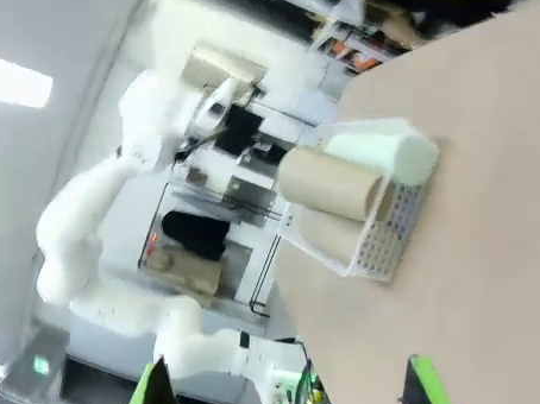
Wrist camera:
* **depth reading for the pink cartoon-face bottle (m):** not in the image
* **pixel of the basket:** (385, 247)
